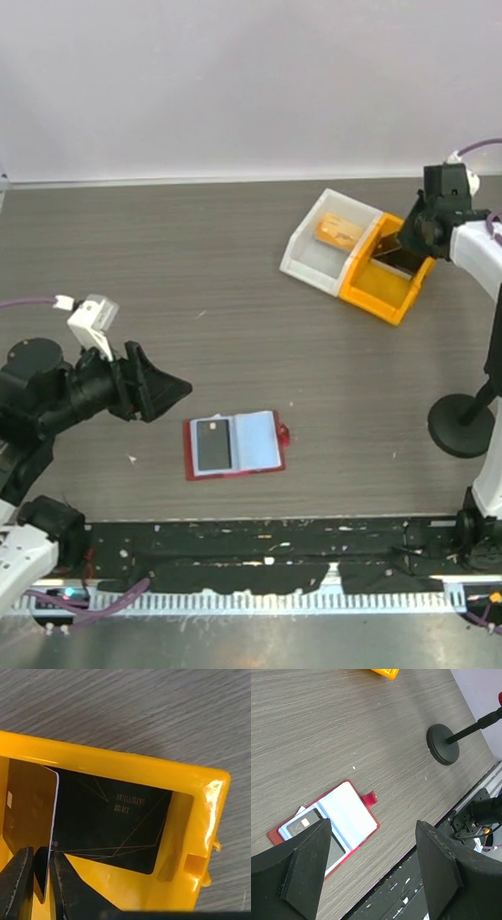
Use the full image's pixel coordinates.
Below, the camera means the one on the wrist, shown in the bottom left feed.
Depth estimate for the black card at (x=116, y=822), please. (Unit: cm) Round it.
20 centimeters from the camera.

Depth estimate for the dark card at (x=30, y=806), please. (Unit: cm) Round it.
16 centimeters from the camera.

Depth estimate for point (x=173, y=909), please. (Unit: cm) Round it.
14 centimeters from the camera.

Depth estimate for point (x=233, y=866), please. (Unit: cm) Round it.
21 centimeters from the camera.

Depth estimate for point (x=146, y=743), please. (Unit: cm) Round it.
21 centimeters from the camera.

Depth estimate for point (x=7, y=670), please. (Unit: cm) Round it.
22 centimeters from the camera.

